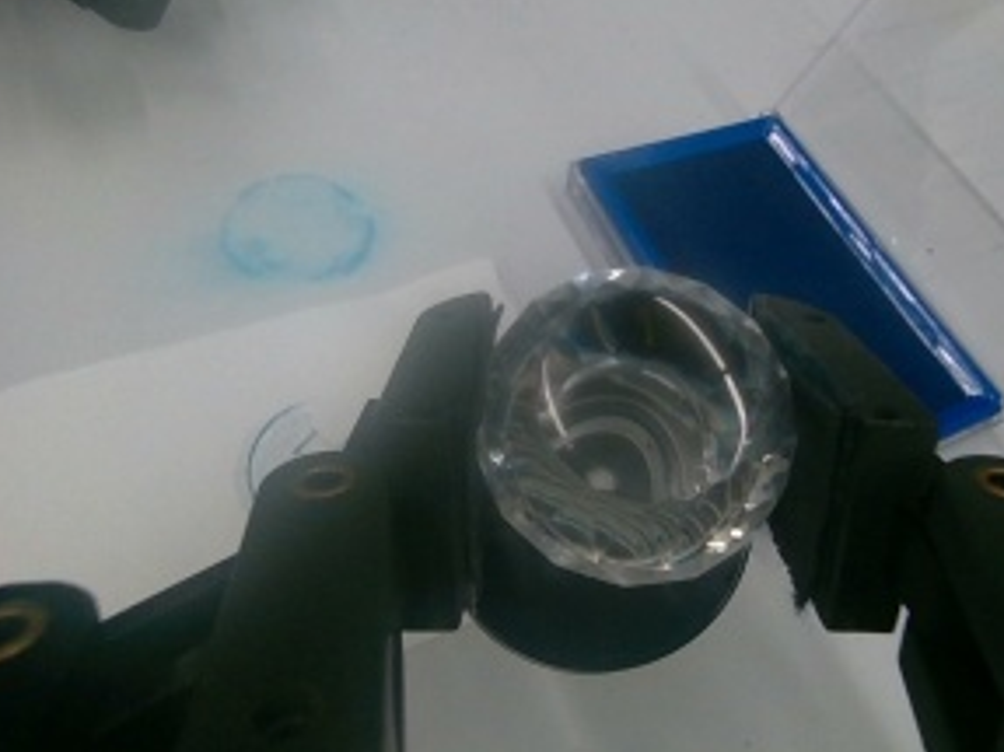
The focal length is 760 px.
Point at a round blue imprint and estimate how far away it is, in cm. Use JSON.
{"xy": [299, 229], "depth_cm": 24.9}
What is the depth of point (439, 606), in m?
0.079
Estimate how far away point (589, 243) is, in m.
0.262
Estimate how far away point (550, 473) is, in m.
0.086
